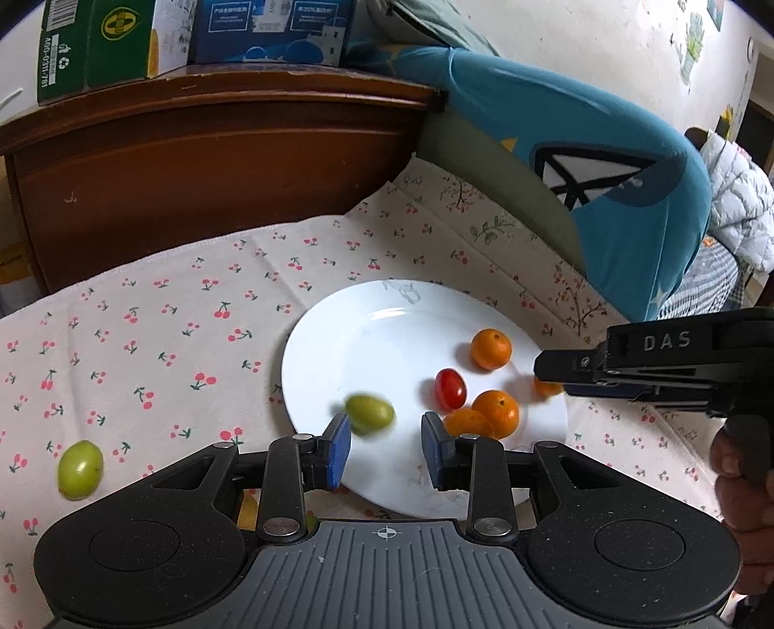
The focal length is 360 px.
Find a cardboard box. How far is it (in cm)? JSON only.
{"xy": [302, 31], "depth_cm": 37.6}
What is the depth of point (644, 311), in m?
0.233
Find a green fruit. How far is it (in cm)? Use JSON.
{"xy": [369, 413], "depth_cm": 20.0}
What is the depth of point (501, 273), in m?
0.323
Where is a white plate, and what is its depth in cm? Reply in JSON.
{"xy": [382, 339], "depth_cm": 27.2}
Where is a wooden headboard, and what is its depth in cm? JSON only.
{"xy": [116, 175], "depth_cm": 24.0}
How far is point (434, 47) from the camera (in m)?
0.356
